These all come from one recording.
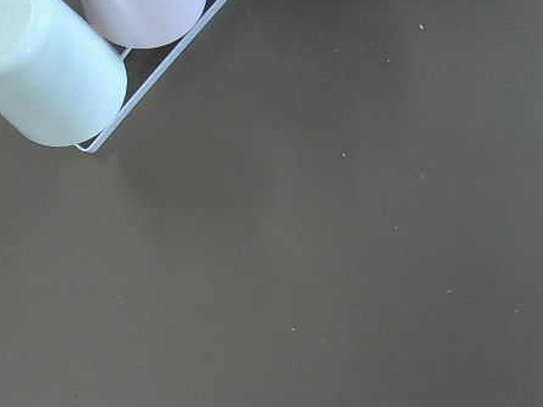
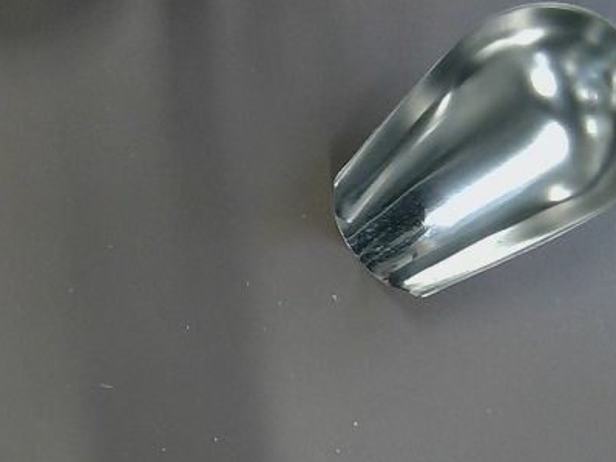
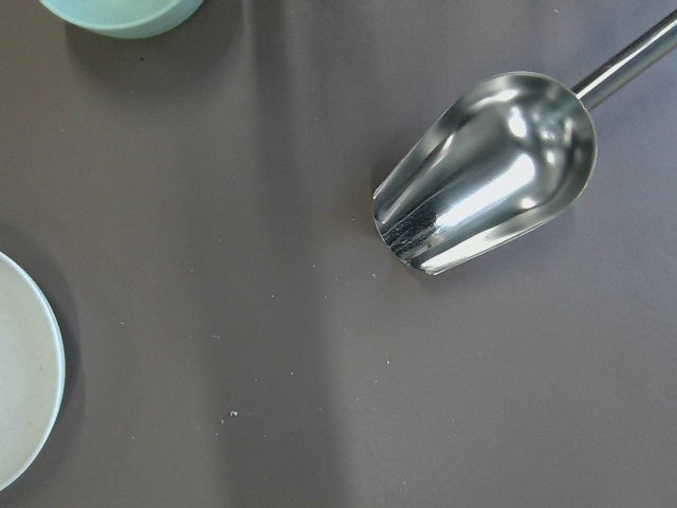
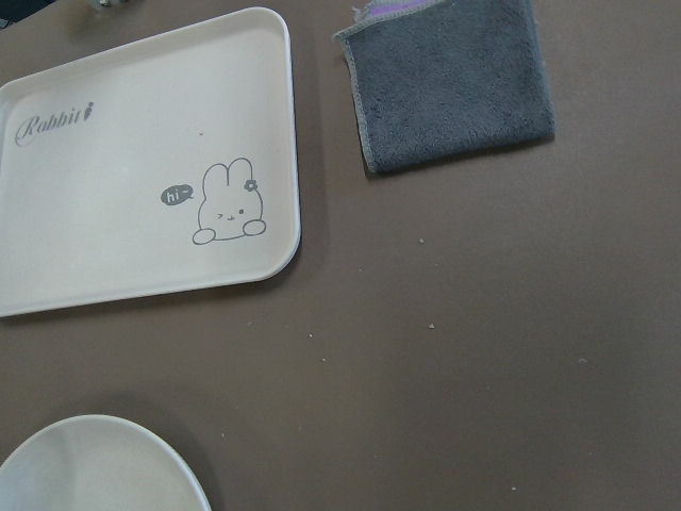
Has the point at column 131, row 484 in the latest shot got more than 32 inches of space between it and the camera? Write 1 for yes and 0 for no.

0

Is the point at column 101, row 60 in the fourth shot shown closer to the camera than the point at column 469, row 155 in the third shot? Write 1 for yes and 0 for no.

0

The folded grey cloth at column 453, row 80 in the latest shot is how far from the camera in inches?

13.0 inches.

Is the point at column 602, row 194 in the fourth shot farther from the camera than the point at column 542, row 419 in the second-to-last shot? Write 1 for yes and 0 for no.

0

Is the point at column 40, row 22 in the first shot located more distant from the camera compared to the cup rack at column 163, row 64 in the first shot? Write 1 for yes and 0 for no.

0

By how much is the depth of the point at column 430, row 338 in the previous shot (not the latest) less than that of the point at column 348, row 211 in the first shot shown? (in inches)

2.5 inches.

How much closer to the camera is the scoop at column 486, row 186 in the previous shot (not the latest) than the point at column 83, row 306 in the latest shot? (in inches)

2.6 inches.

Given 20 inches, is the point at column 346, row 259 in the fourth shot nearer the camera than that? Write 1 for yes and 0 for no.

1

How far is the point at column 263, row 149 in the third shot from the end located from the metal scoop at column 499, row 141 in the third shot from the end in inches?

4.4 inches.

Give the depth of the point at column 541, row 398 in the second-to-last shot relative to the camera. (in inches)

13.6 inches.

